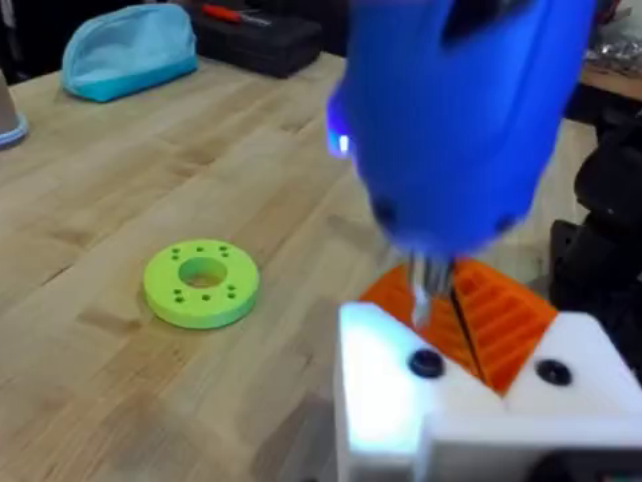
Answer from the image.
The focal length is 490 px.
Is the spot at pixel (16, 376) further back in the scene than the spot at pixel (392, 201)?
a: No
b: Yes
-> b: Yes
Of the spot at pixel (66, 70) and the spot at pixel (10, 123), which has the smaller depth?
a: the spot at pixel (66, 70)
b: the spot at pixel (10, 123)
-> b: the spot at pixel (10, 123)
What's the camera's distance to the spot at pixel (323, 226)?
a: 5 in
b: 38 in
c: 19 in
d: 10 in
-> c: 19 in
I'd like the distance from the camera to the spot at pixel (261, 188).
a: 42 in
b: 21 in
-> b: 21 in
